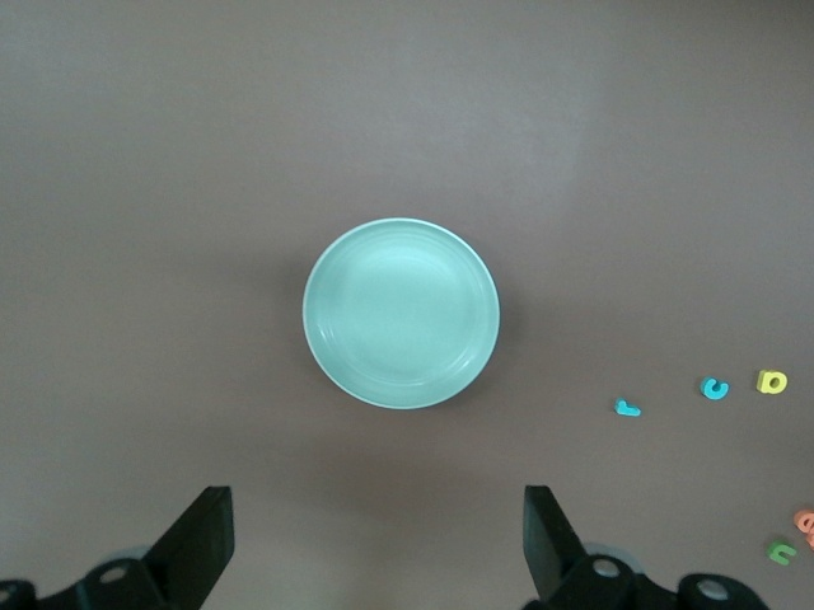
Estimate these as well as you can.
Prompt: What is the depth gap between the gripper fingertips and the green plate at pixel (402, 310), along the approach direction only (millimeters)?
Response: The green plate at pixel (402, 310): 356 mm.

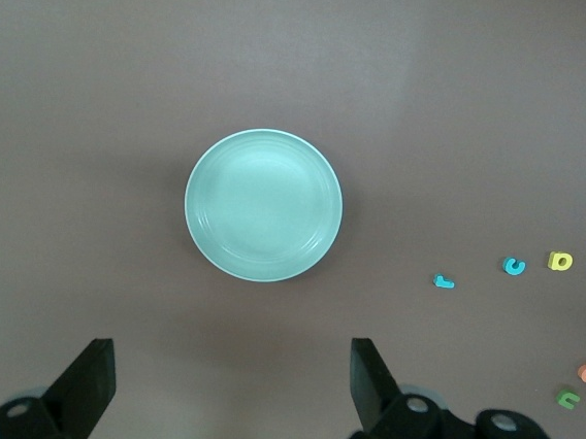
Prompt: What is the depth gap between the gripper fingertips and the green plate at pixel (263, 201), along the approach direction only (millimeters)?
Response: The green plate at pixel (263, 201): 361 mm.

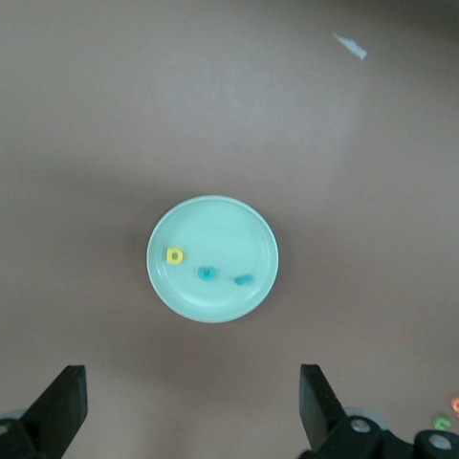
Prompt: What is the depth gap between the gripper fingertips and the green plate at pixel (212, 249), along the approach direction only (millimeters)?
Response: The green plate at pixel (212, 249): 412 mm.

